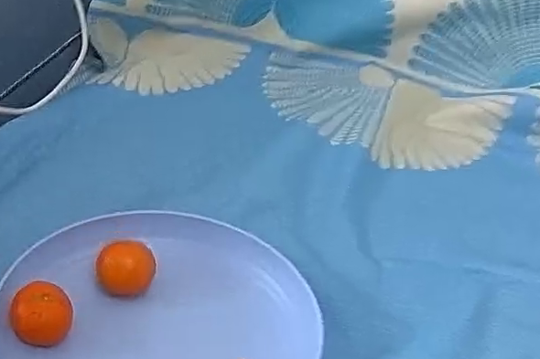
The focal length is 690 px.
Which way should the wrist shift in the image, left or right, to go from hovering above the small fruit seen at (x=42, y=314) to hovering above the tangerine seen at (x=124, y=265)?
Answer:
right
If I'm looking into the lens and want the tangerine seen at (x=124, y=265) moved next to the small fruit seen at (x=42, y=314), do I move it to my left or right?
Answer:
right
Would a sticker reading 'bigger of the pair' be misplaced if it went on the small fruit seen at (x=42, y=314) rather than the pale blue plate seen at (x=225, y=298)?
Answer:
yes
